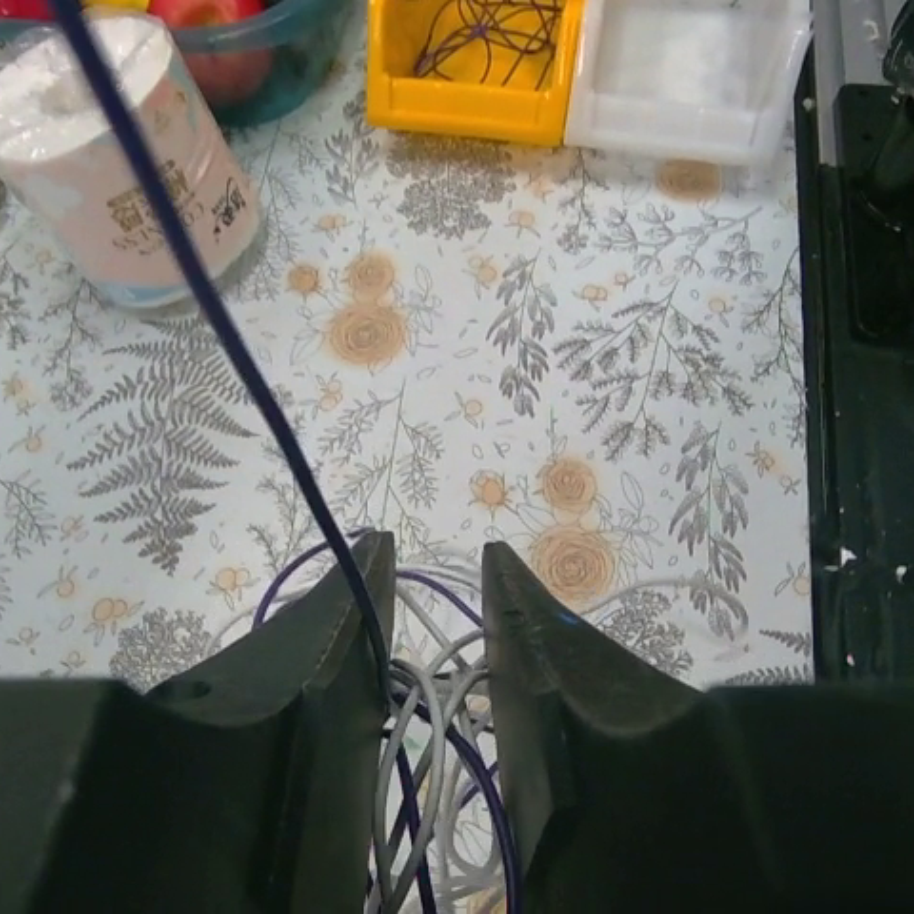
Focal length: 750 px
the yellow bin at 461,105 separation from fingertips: 37.2 centimetres
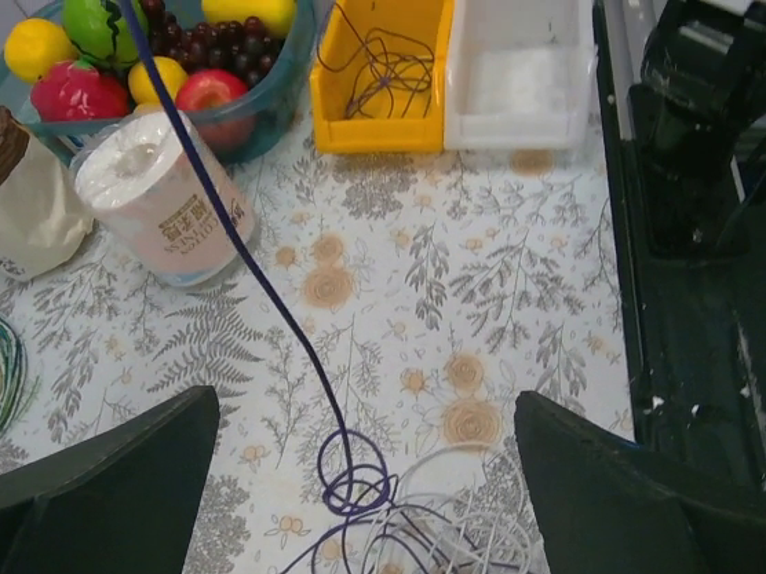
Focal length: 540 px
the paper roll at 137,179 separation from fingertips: 34.2 centimetres
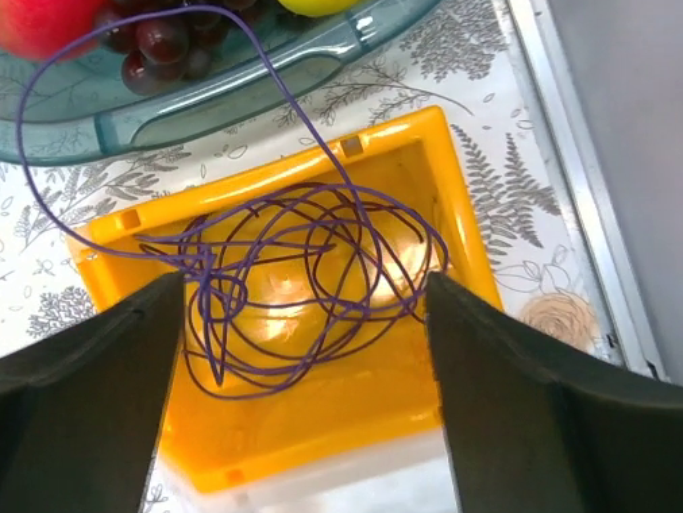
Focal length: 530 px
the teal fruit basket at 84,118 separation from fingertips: 10.8 centimetres
